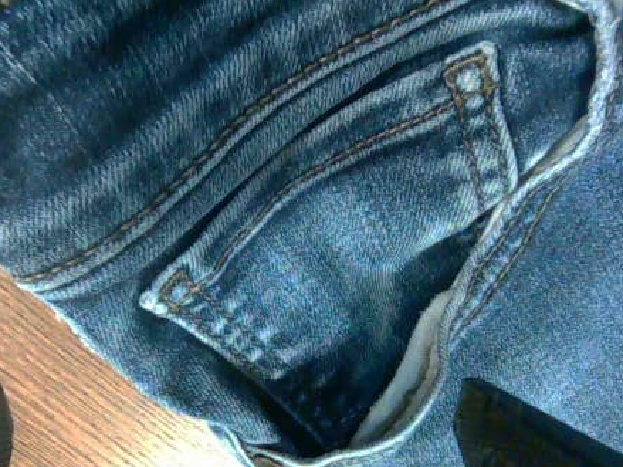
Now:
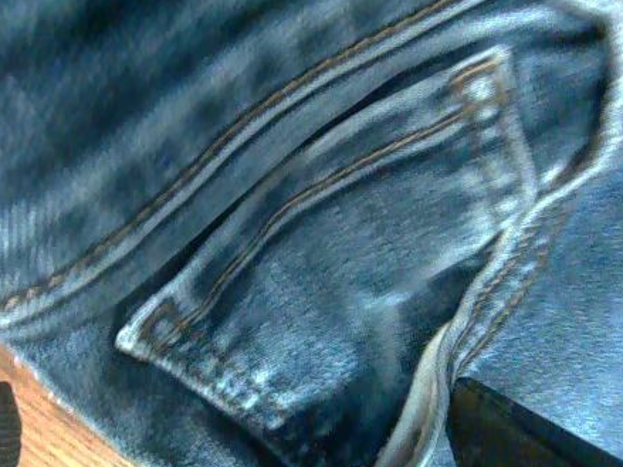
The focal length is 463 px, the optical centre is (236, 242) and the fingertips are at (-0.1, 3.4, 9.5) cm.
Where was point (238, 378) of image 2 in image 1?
[244, 336]
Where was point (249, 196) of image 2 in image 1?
[253, 179]
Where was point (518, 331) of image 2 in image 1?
[504, 302]
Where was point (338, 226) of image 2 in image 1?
[336, 203]
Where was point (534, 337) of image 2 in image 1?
[518, 307]
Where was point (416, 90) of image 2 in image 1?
[408, 81]
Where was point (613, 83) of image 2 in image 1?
[597, 75]
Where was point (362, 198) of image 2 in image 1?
[358, 178]
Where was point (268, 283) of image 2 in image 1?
[272, 253]
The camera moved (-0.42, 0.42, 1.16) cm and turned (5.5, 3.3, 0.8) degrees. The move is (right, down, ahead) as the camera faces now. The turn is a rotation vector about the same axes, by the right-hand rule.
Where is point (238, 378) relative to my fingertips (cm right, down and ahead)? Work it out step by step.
Match in image 1: (244, 336)
Lens distortion: small
Corrected for the turn = (244, 336) rotated by (-5.5, -3.3, -0.8) degrees = (219, 383)
Shift in x = 219 - 238 = -19 px
Pixels from centre = 219 - 236 = -17 px
Depth = (focal length * move right - pixels from centre * move ahead) / shift = (463 * (-0.42) - (-17) * 1.16) / (-19) = (-194.46 - (-19.72)) / (-19) = -174.74 / (-19) = 9.2 cm
Right of the camera = (x - centre x) * depth / focal length = (238 - 236) * 9.2 / 463 = 0.0 cm
Down from the camera = (y - centre y) * depth / focal length = (378 - 242) * 9.2 / 463 = 2.7 cm
Offset = (right, down, depth) - fingertips = (0.0, 2.7, 9.2) - (-0.1, 3.4, 9.5) = (0.1, -0.7, -0.3) cm
Between the fingers? yes
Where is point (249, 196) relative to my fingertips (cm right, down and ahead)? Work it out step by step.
Match in image 1: (253, 179)
Lens distortion: small
Corrected for the turn = (253, 179) rotated by (-5.5, -3.3, -0.8) degrees = (226, 224)
Shift in y = 224 - 196 = 28 px
Pixels from centre = 224 - 242 = -18 px
Depth = (focal length * move down - pixels from centre * move ahead) / shift = (463 * 0.42 - (-18) * 1.16) / 28 = (194.46 - (-20.88)) / 28 = 215.34 / 28 = 7.7 cm
Right of the camera = (x - centre x) * depth / focal length = (249 - 236) * 7.7 / 463 = 0.2 cm
Down from the camera = (y - centre y) * depth / focal length = (196 - 242) * 7.7 / 463 = -0.8 cm
Offset = (right, down, depth) - fingertips = (0.2, -0.8, 7.7) - (-0.1, 3.4, 9.5) = (0.3, -4.2, -1.8) cm
Between the fingers? no
